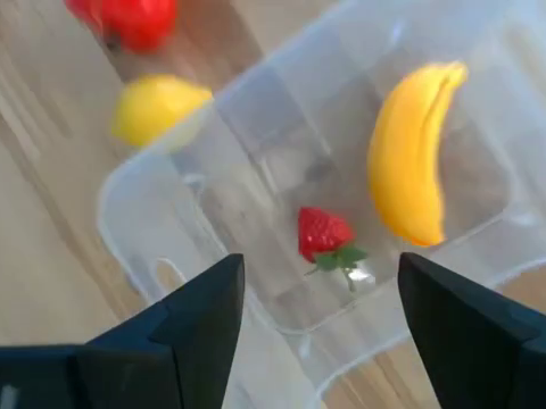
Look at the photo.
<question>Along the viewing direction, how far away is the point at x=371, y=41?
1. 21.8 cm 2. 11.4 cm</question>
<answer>1. 21.8 cm</answer>
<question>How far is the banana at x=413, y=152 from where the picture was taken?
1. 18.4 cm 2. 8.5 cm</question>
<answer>1. 18.4 cm</answer>
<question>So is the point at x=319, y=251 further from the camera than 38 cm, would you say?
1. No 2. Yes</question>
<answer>1. No</answer>
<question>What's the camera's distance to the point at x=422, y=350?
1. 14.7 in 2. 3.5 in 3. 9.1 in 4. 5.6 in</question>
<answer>2. 3.5 in</answer>
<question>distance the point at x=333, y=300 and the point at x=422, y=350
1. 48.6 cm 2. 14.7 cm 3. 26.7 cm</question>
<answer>2. 14.7 cm</answer>
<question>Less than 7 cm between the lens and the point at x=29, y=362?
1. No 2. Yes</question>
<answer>2. Yes</answer>
